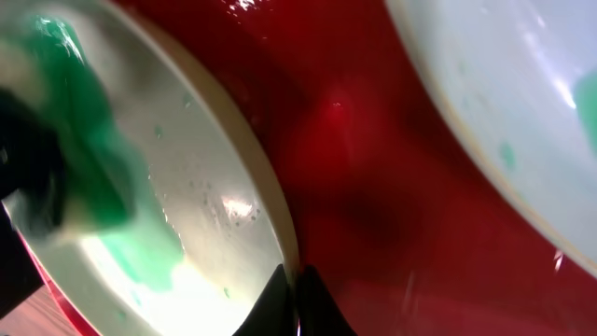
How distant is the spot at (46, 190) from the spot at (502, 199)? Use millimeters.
164 mm

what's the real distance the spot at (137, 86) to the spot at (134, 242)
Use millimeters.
77 mm

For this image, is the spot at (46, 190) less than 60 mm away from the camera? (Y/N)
N

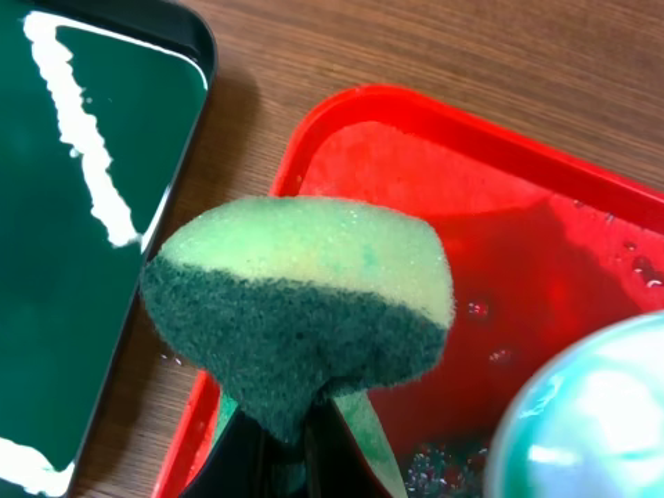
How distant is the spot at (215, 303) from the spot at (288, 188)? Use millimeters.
154 mm

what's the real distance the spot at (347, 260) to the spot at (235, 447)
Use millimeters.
36 mm

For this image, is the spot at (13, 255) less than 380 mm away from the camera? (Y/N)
Y

